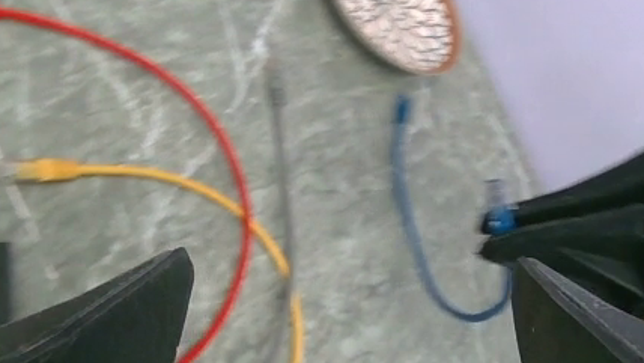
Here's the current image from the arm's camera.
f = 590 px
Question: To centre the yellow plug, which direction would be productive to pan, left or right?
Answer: left

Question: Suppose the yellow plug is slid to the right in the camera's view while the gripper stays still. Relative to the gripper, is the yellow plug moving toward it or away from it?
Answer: toward it

